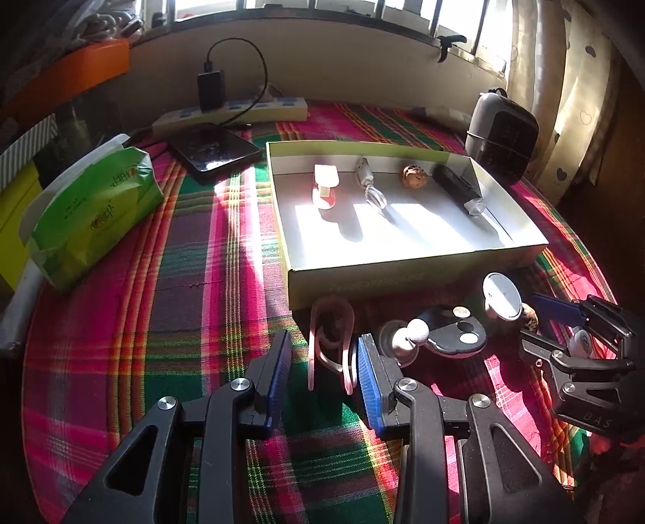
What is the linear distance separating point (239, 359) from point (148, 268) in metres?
0.098

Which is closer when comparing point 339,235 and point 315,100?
point 339,235

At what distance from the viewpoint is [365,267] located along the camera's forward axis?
4.72 inches

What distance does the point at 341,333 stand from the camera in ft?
0.426

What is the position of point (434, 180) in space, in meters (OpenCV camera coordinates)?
(0.130, -0.109, 0.252)

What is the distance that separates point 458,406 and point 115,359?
0.579 ft

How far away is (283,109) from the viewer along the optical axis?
0.314 metres

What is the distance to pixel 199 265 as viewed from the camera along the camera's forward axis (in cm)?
15.4

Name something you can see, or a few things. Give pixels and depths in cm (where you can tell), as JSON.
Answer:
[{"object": "dark phone", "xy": [214, 151], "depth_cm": 23.5}, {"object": "plaid cloth", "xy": [182, 282], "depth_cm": 14.4}, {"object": "white disc", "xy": [502, 296], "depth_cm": 12.2}, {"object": "pink-and-white clip", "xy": [325, 188], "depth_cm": 17.7}, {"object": "white cable", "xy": [371, 186]}, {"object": "black rounded gadget", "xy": [452, 335], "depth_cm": 11.6}]

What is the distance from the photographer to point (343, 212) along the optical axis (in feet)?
0.640

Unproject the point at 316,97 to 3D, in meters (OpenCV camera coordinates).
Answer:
(-0.013, -0.373, 0.430)

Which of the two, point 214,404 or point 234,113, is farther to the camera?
point 234,113

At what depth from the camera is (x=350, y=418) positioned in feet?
0.354

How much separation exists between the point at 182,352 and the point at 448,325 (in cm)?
14.9

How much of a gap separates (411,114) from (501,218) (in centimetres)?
37.3

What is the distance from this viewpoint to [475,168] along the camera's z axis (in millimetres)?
240

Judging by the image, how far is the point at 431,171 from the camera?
0.818 ft

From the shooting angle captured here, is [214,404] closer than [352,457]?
Yes
